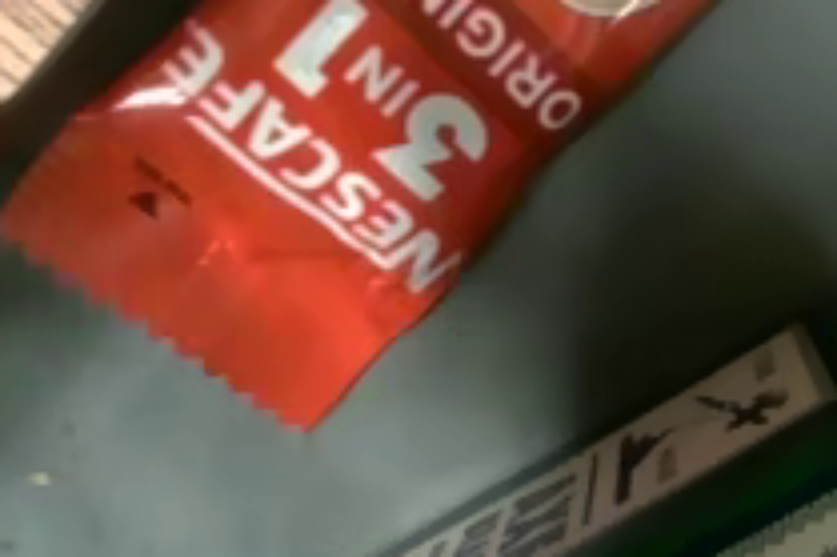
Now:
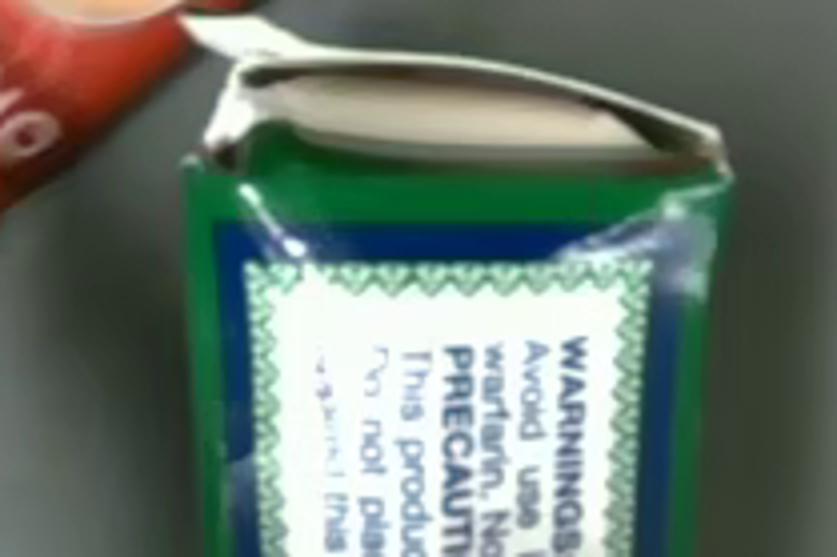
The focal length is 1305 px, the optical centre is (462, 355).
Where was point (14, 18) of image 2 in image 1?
[551, 16]
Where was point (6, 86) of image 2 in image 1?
[544, 72]
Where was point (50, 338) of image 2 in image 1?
[565, 281]
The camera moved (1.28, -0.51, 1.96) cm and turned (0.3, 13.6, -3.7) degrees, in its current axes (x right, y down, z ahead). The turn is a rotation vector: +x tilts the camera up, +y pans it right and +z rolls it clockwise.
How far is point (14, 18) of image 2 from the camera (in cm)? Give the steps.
Match in image 1: (551, 16)
Lens distortion: small
Corrected for the turn = (551, 16) rotated by (-0.3, -13.6, 3.7) degrees = (261, 16)
Disparity in x = 261 - 14 = 247 px
Pixels from centre = 261 - 462 = -201 px
Depth = (focal length * move right - pixels from centre * move ahead) / disparity = (1305 * 1.28 - (-201) * 1.96) / 247 = (1670.4 - (-393.96)) / 247 = 2064.36 / 247 = 8.4 cm
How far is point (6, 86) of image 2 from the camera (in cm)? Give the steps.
Match in image 1: (544, 72)
Lens distortion: small
Corrected for the turn = (544, 72) rotated by (-0.3, -13.6, 3.7) degrees = (250, 72)
Disparity in x = 250 - 6 = 244 px
Pixels from centre = 250 - 462 = -212 px
Depth = (focal length * move right - pixels from centre * move ahead) / disparity = (1305 * 1.28 - (-212) * 1.96) / 244 = (1670.4 - (-415.52)) / 244 = 2085.92 / 244 = 8.5 cm
